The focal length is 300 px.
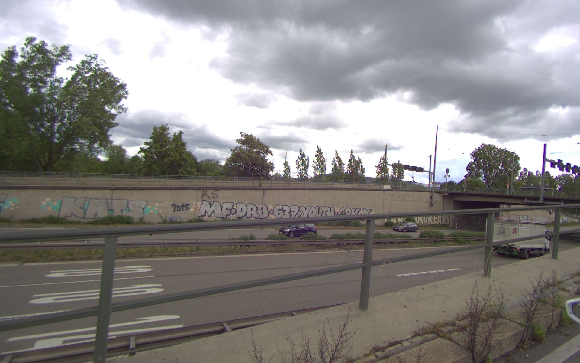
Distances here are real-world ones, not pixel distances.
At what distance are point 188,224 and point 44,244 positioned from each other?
15701 mm

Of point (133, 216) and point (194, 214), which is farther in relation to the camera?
point (194, 214)

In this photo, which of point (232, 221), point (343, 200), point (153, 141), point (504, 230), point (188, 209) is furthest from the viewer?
point (343, 200)

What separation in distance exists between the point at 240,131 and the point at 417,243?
1167 inches

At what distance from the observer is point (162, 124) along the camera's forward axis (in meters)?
40.8

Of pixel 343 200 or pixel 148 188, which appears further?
pixel 343 200

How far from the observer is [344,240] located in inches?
1006

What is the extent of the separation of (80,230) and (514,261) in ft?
110

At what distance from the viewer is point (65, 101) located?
36.7 meters

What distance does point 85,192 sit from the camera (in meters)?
27.7

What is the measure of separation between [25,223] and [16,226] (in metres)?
1.19

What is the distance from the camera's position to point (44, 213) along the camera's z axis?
2620 cm

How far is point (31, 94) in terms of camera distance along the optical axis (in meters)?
33.8

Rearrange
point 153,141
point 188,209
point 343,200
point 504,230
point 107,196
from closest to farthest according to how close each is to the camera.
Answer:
point 504,230
point 107,196
point 188,209
point 153,141
point 343,200

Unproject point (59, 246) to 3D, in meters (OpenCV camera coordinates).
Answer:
(-11.89, 3.10, 15.22)

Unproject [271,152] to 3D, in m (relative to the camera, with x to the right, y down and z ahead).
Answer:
(-3.38, -4.91, 48.28)

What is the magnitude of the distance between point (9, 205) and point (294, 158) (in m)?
44.8

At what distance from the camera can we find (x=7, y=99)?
1215 inches

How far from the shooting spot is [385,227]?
4435cm

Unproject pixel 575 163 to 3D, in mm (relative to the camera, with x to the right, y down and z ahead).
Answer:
(51729, -3525, 54260)

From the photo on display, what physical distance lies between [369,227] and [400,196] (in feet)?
42.4

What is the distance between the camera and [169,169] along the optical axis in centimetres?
4005

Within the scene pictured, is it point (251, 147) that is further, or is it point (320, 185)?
point (251, 147)
